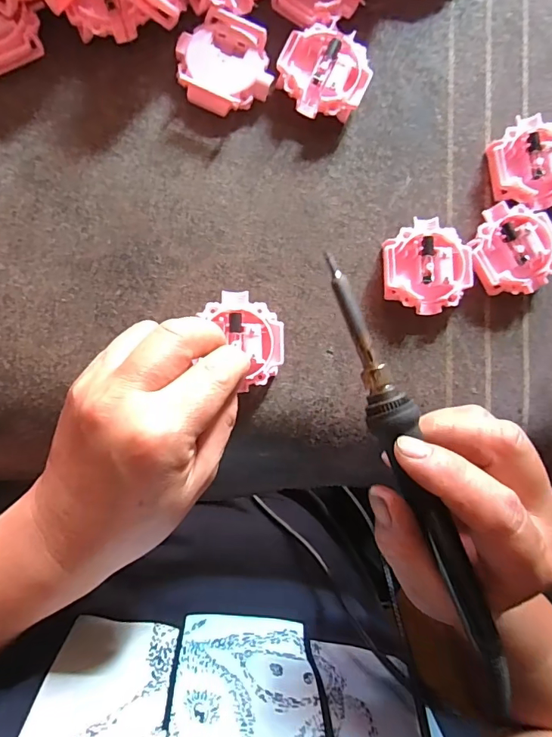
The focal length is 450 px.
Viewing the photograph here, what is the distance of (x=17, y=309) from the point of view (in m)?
0.255

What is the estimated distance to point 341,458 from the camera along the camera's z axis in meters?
0.281

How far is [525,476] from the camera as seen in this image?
0.191 meters

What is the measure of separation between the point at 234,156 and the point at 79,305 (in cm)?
12.6

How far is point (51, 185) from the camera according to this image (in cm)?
26.0

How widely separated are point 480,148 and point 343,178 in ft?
0.299

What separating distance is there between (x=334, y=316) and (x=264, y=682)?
0.694ft

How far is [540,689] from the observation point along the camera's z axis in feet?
0.934

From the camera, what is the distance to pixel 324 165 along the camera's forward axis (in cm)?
27.6

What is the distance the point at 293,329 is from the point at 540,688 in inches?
10.71

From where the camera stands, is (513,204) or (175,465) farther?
(513,204)

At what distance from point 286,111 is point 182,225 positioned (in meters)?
0.094

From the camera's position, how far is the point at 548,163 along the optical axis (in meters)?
0.275

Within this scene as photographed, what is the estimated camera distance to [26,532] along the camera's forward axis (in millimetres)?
215

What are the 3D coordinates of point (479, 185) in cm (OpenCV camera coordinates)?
(12.8, -11.5, 28.6)

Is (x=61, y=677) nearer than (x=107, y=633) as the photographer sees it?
Yes

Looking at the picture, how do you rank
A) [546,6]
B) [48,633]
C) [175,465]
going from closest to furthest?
[175,465] → [48,633] → [546,6]

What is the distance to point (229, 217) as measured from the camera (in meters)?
0.269

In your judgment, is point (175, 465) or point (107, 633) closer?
point (175, 465)

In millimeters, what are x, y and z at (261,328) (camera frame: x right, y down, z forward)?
(-8, -23, 255)

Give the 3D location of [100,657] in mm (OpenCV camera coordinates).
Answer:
(-98, 162, 255)

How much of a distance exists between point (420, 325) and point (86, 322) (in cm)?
19.8

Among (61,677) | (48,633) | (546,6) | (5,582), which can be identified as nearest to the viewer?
(5,582)
